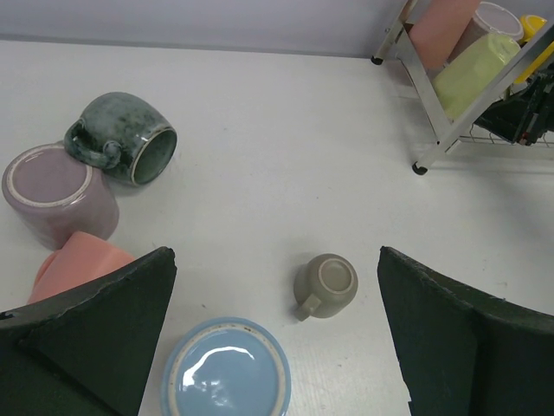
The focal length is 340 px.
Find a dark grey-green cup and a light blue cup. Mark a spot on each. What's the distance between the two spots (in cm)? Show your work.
Dark grey-green cup: at (122, 136), depth: about 34.7 cm
Light blue cup: at (228, 367), depth: about 26.6 cm
Difference in the image plane: about 23.4 cm
Depth difference = 34.7 - 26.6 = 8.1 cm
Distance = sqrt(difference in the image plane^2 + depth difference^2) = sqrt(23.4^2 + 8.1^2) = 24.8 cm
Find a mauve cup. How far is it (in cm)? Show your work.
Location: (62, 197)
Edge pixels: (27, 225), (97, 169)
Apparent span = sqrt((97 - 27)^2 + (225 - 169)^2) = 90 px
Actual span: about 8.1 cm
Distance = focal length * actual span / apparent span = 340 * 8.1 / 90 = 30.6 cm
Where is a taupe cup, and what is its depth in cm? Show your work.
Location: (325, 283)
Edge pixels: (293, 288), (357, 284)
Apparent span = sqrt((357 - 293)^2 + (288 - 284)^2) = 64 px
Actual span: about 7.3 cm
Distance = focal length * actual span / apparent span = 340 * 7.3 / 64 = 38.8 cm
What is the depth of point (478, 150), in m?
0.50
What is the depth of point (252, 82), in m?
0.56
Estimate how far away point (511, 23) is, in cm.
56.6
